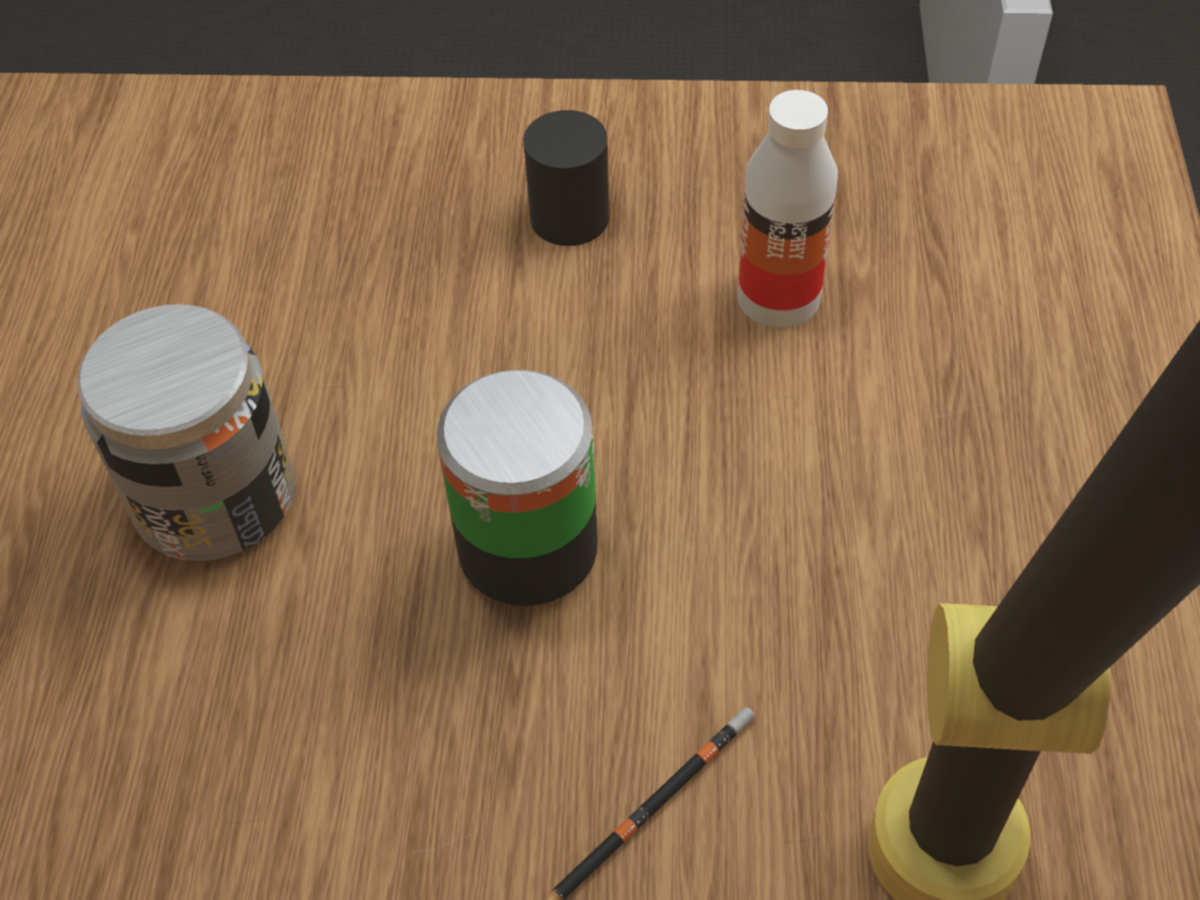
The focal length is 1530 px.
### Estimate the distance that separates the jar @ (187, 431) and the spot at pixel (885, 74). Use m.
1.896 m

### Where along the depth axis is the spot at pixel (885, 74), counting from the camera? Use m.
2.409 m

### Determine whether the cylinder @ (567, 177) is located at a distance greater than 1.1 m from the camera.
no

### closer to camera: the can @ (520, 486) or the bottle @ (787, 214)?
the can

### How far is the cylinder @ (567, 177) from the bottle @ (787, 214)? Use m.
0.143 m

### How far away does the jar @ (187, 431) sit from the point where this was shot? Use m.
0.724 m

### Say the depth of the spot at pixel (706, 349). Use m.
0.888 m

